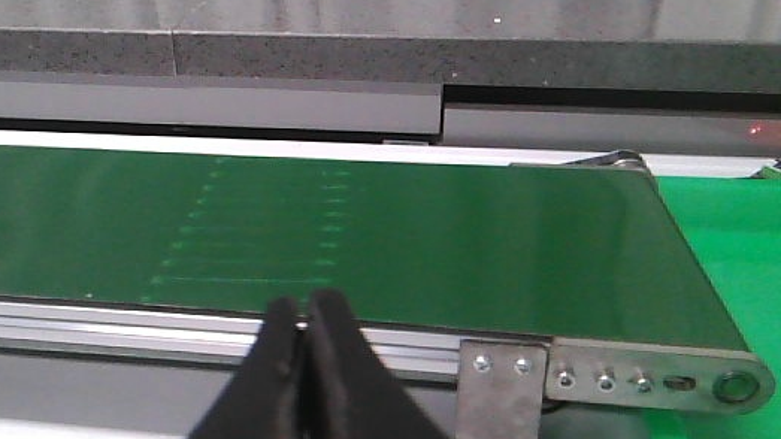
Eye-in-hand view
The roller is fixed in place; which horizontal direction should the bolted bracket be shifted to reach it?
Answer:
right
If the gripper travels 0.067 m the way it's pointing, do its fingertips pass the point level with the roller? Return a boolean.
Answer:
false
